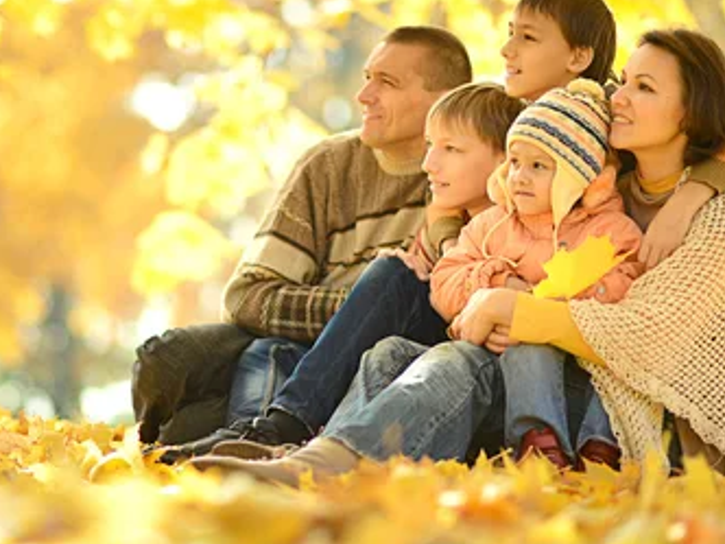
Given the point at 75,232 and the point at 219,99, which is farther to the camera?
the point at 75,232

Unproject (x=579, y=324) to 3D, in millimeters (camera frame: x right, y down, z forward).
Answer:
(465, 112, 6693)

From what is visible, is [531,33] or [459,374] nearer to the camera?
[459,374]

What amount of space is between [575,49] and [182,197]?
6.99 m

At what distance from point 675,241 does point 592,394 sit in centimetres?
40

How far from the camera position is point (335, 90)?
3701 cm

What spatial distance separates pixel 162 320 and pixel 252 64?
18.8 m

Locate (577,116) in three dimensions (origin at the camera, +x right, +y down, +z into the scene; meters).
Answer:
(0.49, -0.35, 7.10)

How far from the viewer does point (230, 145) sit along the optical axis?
49.1ft

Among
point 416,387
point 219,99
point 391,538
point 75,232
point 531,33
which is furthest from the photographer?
point 75,232

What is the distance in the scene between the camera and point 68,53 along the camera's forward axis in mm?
28292

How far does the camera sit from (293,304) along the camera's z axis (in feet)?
28.8

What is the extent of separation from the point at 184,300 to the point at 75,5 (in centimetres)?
712

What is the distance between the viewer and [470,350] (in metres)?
6.87

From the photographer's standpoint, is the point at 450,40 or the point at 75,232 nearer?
the point at 450,40

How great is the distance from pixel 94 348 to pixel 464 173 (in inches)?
1185

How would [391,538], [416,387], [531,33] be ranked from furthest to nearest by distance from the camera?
[531,33] → [416,387] → [391,538]

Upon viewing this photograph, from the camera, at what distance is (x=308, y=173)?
9.43 metres

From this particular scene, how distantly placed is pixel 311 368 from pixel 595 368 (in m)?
0.77

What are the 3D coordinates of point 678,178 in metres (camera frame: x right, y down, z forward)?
(0.74, -0.22, 7.36)

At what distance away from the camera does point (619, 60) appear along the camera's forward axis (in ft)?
42.4

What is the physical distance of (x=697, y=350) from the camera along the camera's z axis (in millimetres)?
6976

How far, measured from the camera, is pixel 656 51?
7.24m
